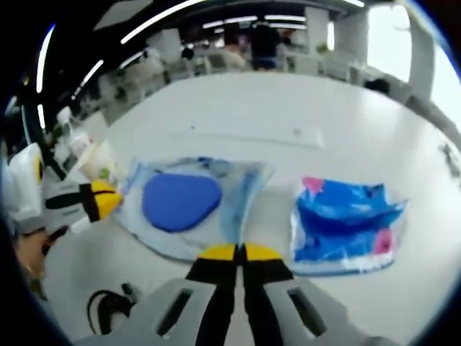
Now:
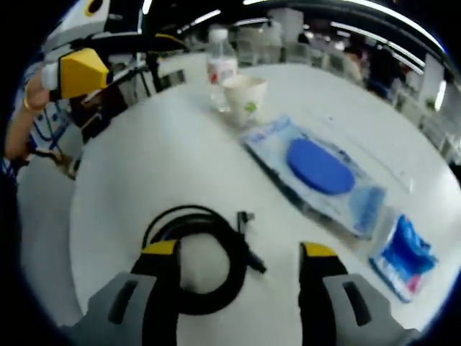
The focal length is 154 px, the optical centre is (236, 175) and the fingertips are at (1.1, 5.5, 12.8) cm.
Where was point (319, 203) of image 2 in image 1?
[180, 249]
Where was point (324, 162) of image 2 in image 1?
[179, 190]
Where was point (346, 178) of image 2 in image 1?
[207, 191]
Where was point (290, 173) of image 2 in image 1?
[150, 228]
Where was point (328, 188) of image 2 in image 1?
[186, 222]
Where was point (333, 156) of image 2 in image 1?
[188, 175]
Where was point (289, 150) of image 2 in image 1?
[144, 200]
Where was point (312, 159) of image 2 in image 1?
[165, 198]
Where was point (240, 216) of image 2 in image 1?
[124, 288]
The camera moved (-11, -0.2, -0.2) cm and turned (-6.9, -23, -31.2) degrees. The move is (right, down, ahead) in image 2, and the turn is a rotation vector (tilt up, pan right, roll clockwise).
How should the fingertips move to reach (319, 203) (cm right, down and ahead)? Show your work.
Match in image 1: (180, 249)
Lens distortion: too large to triangulate
Depth ~ 14.4 cm
Right of the camera ~ 8.7 cm
Down from the camera ~ 3.0 cm
Offset = (right, down, depth) - fingertips = (8.7, 3.0, 14.4) - (1.1, 5.5, 12.8) = (7.6, -2.5, 1.6) cm
Is that point where the fingertips would close? no
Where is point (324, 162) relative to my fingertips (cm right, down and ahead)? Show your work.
Match in image 1: (179, 190)
Lens distortion: too large to triangulate
Depth ~ 18.0 cm
Right of the camera ~ 11.6 cm
Down from the camera ~ -1.8 cm
Offset = (right, down, depth) - fingertips = (11.6, -1.8, 18.0) - (1.1, 5.5, 12.8) = (10.5, -7.3, 5.2) cm
Is that point where the fingertips would close? no
